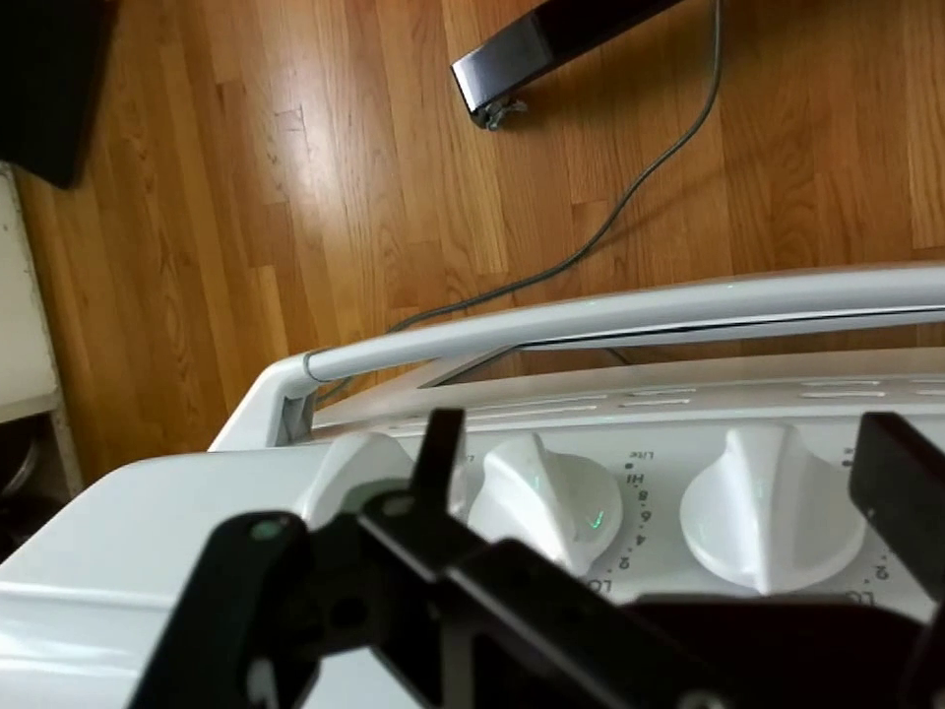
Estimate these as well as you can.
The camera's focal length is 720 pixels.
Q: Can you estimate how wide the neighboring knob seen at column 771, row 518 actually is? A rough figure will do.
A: about 2 inches
